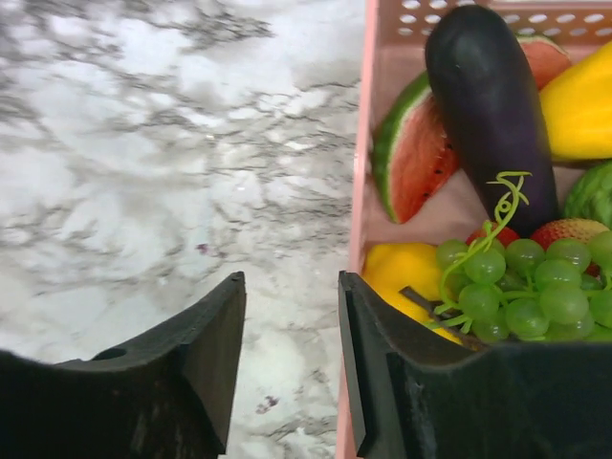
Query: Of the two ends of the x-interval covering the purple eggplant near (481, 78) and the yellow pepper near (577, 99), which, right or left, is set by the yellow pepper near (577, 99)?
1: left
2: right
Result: 2
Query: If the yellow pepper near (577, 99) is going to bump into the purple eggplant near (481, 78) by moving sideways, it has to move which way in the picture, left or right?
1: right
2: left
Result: 2
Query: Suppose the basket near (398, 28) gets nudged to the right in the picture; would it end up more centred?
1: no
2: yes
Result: 1
